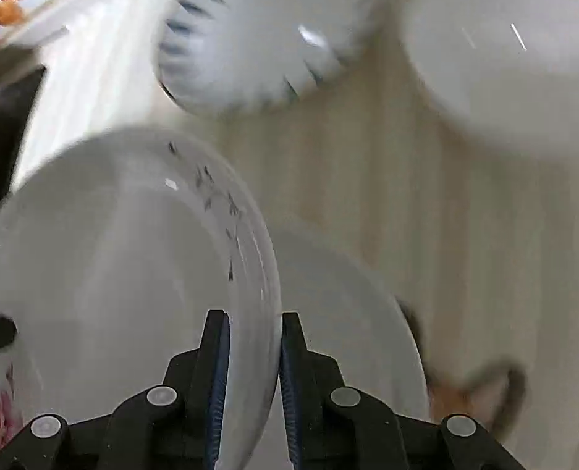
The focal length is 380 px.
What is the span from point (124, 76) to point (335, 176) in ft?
0.731

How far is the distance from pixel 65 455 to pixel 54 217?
15.9 cm

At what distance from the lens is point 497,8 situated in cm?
18.2

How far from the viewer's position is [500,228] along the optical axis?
16.7 centimetres

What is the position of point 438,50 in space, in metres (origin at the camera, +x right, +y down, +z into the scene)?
(0.090, -0.107, 0.194)

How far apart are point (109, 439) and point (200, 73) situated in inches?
10.12

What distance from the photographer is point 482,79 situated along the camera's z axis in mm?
182

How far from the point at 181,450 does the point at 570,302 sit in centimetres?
17.7

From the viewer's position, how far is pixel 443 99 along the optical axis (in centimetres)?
18.9

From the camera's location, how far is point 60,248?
0.188 m

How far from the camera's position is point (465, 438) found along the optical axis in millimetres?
66

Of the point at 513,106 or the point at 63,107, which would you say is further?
the point at 63,107

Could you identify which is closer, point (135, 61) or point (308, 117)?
point (308, 117)

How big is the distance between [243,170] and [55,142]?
0.231 m

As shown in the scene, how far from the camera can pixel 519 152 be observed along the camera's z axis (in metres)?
0.169

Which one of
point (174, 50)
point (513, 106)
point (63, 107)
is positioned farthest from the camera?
point (63, 107)

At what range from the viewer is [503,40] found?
179 mm

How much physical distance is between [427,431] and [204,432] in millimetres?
49

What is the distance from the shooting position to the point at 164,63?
0.906 feet

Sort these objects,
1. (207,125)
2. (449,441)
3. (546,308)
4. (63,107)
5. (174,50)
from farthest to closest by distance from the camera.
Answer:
(63,107) > (174,50) > (207,125) > (546,308) > (449,441)

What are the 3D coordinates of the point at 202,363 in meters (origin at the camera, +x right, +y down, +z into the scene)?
(-0.021, 0.033, 0.091)

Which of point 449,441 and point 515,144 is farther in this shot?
point 515,144

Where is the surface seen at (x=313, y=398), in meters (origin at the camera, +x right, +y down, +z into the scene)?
(0.006, 0.038, 0.083)
